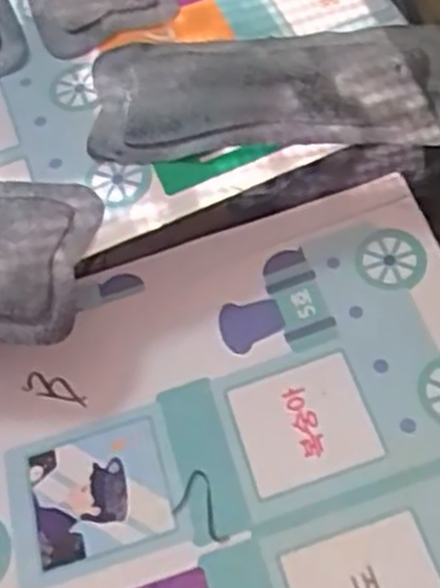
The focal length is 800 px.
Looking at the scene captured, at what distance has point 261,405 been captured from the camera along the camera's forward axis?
0.450m

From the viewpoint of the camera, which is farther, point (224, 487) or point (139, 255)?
point (139, 255)

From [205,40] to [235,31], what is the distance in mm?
23

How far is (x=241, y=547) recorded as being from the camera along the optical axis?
0.412 meters

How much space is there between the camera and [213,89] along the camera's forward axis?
0.491 metres

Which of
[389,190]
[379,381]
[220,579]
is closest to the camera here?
[220,579]

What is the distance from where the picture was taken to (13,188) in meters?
0.475

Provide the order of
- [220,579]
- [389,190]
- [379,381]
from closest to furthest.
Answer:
1. [220,579]
2. [379,381]
3. [389,190]

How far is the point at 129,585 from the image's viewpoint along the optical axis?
409 millimetres

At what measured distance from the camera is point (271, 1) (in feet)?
1.751

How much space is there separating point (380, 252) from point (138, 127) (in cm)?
16.5

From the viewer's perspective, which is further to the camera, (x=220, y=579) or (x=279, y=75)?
(x=279, y=75)

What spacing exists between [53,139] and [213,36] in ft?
0.426

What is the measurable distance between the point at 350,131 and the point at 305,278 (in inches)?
3.56

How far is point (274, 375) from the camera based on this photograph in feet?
1.493

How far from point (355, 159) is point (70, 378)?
8.44 inches

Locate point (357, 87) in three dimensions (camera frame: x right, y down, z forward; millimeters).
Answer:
(84, -125, 479)

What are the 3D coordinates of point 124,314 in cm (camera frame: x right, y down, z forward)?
(-5.7, 1.1, 49.0)

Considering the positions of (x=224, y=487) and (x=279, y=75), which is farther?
(x=279, y=75)

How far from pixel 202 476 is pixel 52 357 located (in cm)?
11.3

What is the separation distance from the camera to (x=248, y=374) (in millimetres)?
458

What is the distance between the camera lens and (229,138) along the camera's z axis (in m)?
0.473

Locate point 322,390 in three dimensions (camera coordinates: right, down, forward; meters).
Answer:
(0.055, 0.050, 0.448)
